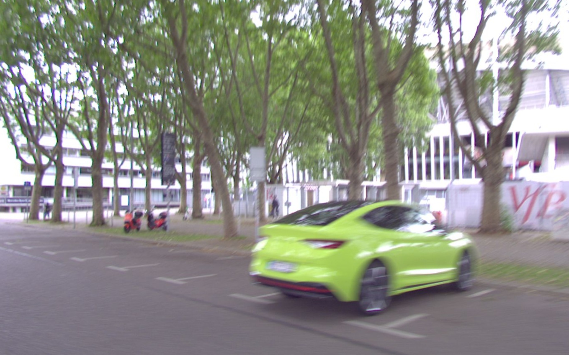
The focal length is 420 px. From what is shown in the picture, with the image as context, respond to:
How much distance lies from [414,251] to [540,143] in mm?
60192

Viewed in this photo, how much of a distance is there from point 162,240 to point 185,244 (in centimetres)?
263

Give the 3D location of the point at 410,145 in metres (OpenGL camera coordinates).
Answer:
(18.61, 4.54, -60.24)

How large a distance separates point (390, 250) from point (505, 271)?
17.4 feet

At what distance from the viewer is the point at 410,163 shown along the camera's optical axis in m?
73.6

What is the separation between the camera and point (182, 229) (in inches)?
1013

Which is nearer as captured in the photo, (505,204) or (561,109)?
(505,204)

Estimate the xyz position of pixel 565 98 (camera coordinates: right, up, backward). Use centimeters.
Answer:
(4695, 1288, -6645)

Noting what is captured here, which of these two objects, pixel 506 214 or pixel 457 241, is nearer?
pixel 457 241

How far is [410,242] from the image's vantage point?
6116 mm

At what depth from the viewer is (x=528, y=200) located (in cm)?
2043

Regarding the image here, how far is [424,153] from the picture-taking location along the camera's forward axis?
59412 mm

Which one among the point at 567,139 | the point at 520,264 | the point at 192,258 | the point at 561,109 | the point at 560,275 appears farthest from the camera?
the point at 561,109

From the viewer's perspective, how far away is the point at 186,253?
47.2ft

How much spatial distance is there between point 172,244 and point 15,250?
5.30 meters

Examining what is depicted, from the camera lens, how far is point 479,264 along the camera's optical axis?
7660 mm

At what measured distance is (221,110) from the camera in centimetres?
2630

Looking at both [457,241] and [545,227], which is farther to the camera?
[545,227]

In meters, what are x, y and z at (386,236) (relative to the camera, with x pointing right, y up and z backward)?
(1.45, -0.81, -5.81)

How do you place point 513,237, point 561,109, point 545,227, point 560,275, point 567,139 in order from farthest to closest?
point 561,109
point 567,139
point 545,227
point 513,237
point 560,275

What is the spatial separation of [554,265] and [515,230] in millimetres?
6707

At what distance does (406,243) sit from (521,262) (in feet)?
20.6

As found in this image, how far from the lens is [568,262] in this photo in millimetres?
10257
